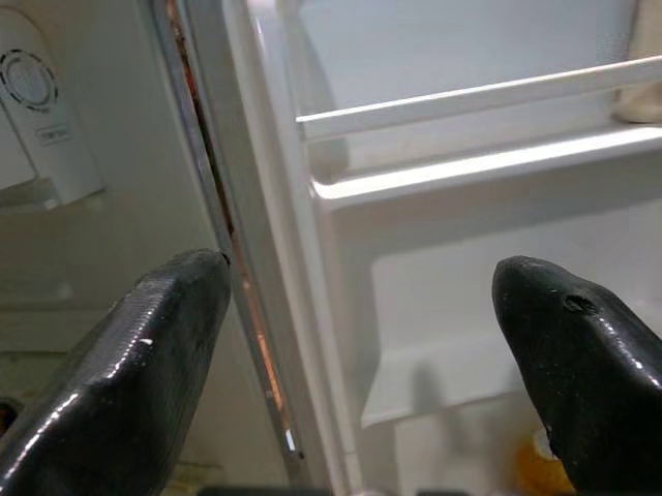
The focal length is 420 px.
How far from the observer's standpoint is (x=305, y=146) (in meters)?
0.244

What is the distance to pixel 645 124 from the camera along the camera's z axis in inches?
11.45

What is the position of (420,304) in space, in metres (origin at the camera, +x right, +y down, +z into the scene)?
(0.076, 0.050, 0.372)

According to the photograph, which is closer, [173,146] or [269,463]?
[173,146]

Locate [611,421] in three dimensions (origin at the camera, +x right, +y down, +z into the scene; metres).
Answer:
(0.042, 0.026, 0.063)

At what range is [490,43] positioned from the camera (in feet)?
0.966

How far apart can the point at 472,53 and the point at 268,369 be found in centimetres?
32.1

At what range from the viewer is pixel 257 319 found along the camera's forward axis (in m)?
0.373

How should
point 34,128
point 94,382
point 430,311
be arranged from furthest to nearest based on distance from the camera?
point 430,311, point 34,128, point 94,382

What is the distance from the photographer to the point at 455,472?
478 mm

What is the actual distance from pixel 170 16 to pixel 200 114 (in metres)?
0.063

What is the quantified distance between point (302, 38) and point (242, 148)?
0.086 meters

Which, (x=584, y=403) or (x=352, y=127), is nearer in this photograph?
(x=584, y=403)

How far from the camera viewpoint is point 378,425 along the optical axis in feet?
1.141

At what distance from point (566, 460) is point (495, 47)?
29.5 centimetres

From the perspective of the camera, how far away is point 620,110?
11.88 inches

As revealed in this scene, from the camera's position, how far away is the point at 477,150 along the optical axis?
0.293 m

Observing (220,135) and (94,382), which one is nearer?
(94,382)

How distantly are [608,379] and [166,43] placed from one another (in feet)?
1.014

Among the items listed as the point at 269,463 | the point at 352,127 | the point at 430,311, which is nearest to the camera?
the point at 352,127

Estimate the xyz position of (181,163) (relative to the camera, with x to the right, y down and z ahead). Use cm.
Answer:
(-11.6, -6.4, 31.7)

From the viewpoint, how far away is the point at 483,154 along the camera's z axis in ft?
0.921

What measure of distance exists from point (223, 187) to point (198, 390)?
25.4 centimetres
